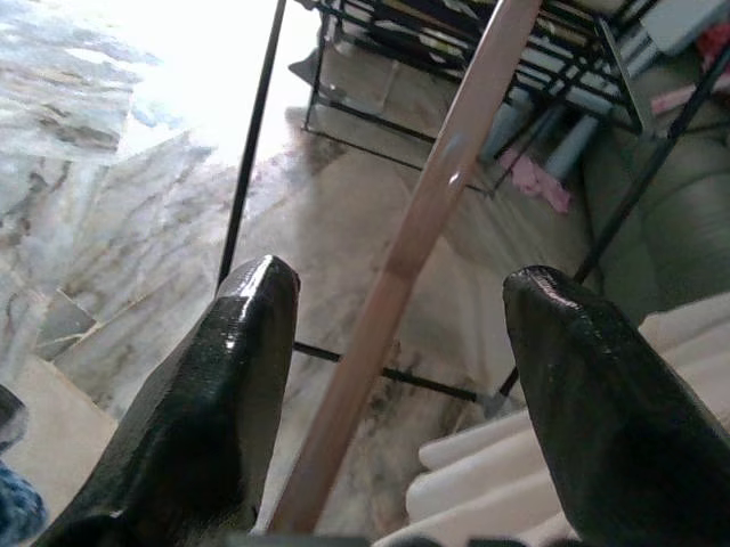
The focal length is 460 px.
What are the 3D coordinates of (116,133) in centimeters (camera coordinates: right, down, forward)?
(-55.8, -30.3, 104.1)

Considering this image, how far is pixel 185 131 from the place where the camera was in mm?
1104

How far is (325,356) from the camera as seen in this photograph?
0.84 metres

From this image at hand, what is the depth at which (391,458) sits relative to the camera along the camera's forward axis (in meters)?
0.80

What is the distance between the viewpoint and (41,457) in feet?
2.16

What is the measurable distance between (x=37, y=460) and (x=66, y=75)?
0.89 m

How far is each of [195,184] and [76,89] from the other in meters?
0.39

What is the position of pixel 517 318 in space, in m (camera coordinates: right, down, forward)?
(0.031, 0.010, 0.094)

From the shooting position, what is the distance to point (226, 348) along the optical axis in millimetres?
64

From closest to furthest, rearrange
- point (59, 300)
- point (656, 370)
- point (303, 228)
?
point (656, 370), point (59, 300), point (303, 228)

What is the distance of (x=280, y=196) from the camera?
3.504ft

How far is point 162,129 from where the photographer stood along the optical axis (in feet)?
3.57

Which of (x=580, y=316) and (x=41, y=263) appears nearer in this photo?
(x=580, y=316)

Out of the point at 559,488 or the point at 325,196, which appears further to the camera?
the point at 325,196

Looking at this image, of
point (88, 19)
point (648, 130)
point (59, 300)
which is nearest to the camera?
point (648, 130)

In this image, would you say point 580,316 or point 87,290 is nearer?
point 580,316

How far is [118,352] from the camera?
76.9cm

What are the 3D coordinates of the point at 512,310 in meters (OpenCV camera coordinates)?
(0.031, 0.009, 0.097)

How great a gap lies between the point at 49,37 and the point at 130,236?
0.67 m

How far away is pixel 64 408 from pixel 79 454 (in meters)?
0.08

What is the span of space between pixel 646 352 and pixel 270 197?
1040mm

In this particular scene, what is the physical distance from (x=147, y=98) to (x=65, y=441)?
815mm

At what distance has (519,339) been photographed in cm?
9.4
